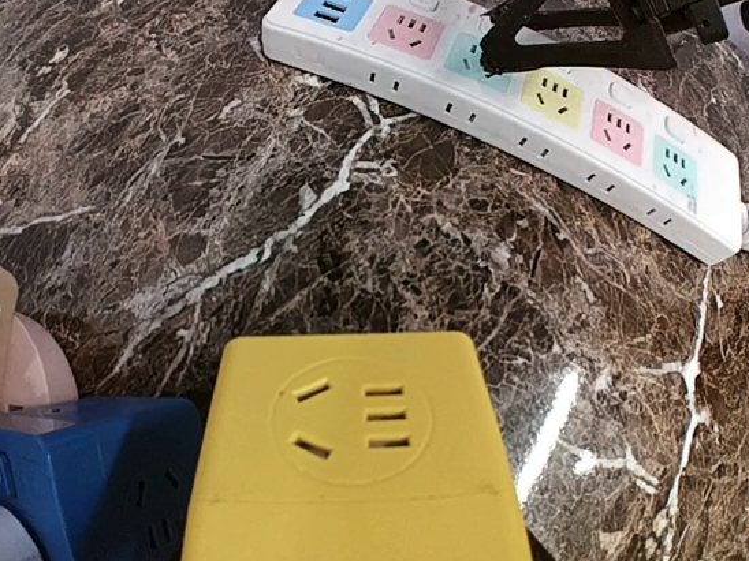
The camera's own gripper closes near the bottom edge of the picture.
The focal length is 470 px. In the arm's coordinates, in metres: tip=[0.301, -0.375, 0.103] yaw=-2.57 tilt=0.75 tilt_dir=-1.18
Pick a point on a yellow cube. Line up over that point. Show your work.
Yellow cube: at (353, 498)
Spot straight below the gripper: (369, 550)
Error right in the image ≈ -0.006 m
Error up in the image ≈ 0.015 m
Image right, in the arm's axes = (cos(yaw), sin(yaw)) = (cos(-2.57), sin(-2.57)) = (-0.841, -0.541)
Image up, in the arm's axes = (-sin(yaw), cos(yaw)) = (0.541, -0.841)
Move = error right * image right + error up * image up = -0.006 * (-0.841, -0.541) + 0.015 * (0.541, -0.841) = (0.013, -0.009) m
Target = tip + move = (0.301, -0.375) + (0.013, -0.009) = (0.314, -0.384) m
Length of the move = sqrt(0.013^2 + (-0.009)^2) = 0.016 m
Already lined up (within 0.02 m)? 0.016 < 0.02, so yes
